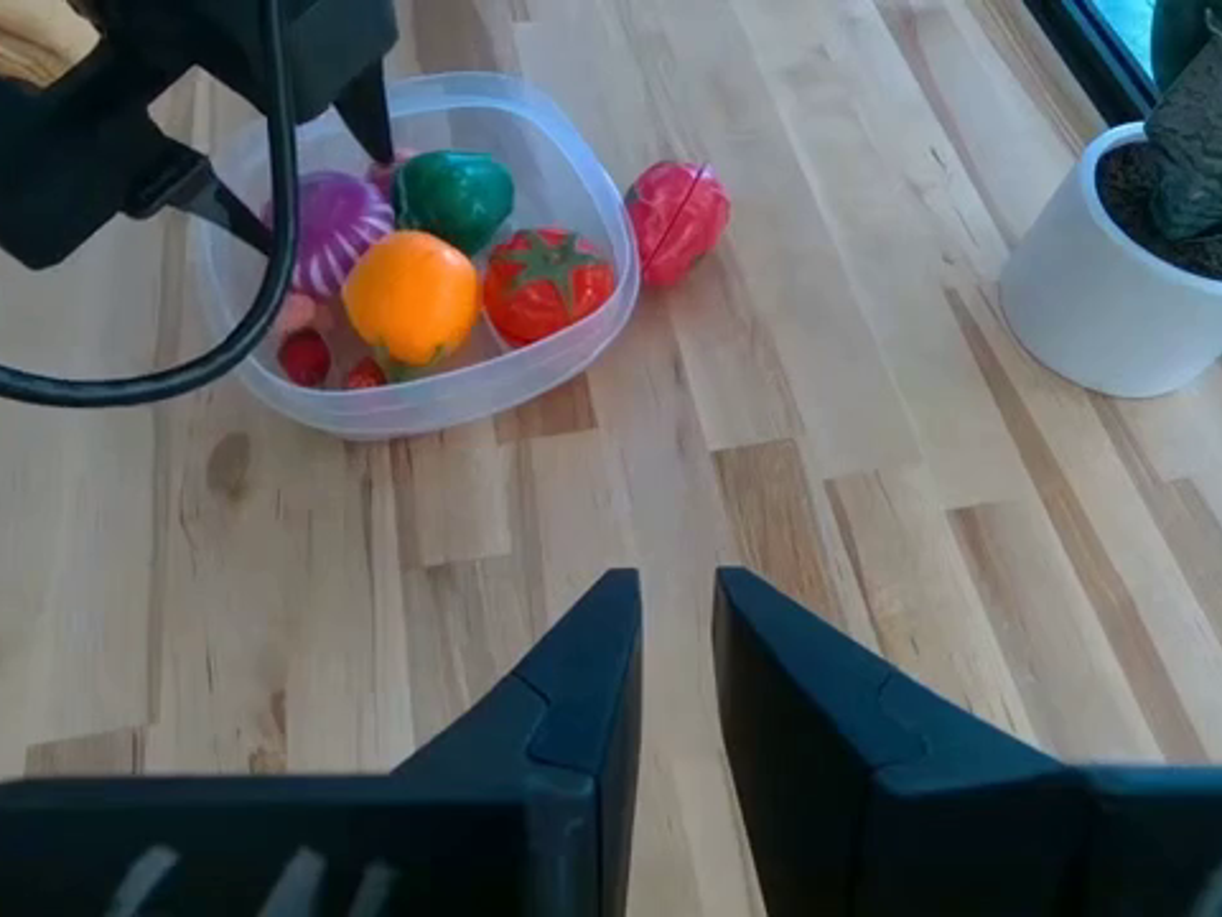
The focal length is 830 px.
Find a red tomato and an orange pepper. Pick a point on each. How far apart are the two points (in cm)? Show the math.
Red tomato: at (551, 278), depth ≈ 33.4 cm
Orange pepper: at (416, 278), depth ≈ 32.9 cm
Difference across the image ≈ 5.3 cm
Depth difference = 33.4 − 32.9 = 0.5 cm
Distance = √(difference across the image² + depth difference²) = √(5.3² + 0.5²) = 5.3 cm
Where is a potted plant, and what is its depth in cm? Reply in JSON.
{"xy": [1172, 243], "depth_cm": 33.4}
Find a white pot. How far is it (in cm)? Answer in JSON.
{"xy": [1121, 319], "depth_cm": 34.5}
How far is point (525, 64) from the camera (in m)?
0.473
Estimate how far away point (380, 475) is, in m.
0.348
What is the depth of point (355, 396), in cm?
31.3
